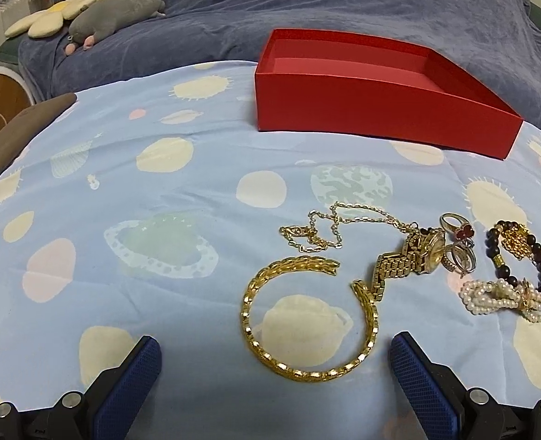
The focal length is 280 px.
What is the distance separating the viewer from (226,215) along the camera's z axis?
0.518 ft

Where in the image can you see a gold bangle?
(307,315)

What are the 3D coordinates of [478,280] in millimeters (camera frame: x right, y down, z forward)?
(116, 30, 126)

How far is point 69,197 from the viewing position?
17.9cm

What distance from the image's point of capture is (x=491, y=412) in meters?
0.05

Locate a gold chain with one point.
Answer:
[335,225]

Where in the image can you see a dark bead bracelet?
(520, 249)

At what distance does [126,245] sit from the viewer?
0.476ft

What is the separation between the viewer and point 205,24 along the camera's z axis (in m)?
0.71

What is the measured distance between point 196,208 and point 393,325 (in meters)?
0.12

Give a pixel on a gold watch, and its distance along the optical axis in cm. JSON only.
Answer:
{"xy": [412, 255], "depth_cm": 12.9}

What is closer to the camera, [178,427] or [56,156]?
[178,427]

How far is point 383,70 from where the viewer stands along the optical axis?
35.2 centimetres

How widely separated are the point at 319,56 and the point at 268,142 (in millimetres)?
259

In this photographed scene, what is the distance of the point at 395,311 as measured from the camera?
4.62 inches

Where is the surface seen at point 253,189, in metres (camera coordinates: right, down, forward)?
(-0.010, -0.019, 0.172)

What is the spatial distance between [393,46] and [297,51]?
5.69 inches

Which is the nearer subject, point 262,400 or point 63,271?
point 262,400

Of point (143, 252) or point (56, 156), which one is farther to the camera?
point (56, 156)

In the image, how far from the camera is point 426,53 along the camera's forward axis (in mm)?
339

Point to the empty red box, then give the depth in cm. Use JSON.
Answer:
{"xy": [373, 96], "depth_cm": 19.1}

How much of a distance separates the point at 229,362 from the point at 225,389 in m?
0.01

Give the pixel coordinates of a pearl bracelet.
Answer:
[507, 297]
